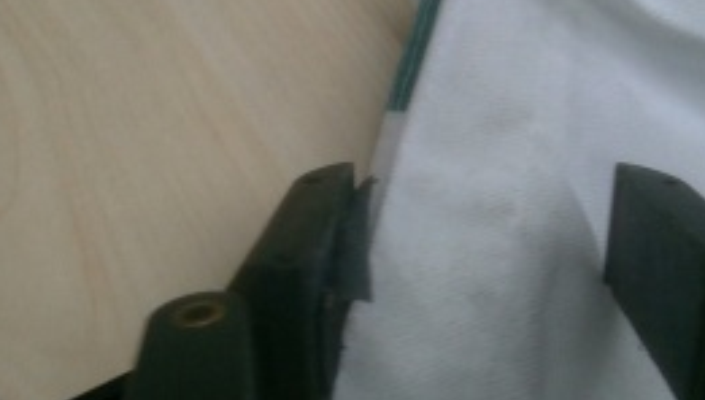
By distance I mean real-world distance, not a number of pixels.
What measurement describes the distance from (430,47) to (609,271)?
4.8 centimetres

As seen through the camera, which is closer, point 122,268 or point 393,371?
point 393,371

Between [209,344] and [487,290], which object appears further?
[487,290]

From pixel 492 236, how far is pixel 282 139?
0.189ft

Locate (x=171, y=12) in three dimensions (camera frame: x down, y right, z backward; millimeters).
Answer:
(-42, -40, -135)

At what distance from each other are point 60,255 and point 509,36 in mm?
92

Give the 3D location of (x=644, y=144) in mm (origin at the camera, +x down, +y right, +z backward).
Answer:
(-12, 61, -117)

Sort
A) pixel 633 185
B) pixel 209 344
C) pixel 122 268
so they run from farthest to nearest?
1. pixel 122 268
2. pixel 633 185
3. pixel 209 344

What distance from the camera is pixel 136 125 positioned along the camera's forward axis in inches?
4.95

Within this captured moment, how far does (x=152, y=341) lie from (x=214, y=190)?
2.52 inches

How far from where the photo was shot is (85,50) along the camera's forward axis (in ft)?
0.42

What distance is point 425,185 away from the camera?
0.301 ft

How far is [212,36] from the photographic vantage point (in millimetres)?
135

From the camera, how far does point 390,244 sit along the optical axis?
8.8 centimetres

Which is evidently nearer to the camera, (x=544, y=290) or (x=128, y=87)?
(x=544, y=290)

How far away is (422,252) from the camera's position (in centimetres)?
8.9

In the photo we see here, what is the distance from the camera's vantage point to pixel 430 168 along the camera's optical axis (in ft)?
0.30

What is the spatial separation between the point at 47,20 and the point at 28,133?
26 millimetres

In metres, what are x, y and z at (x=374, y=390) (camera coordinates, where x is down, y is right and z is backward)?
(0.026, 0.003, -0.083)

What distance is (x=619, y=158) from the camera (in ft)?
0.38

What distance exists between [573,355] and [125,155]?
0.304 ft

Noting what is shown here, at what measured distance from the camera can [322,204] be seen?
0.08 metres

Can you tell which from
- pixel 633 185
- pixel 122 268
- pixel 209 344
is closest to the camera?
pixel 209 344
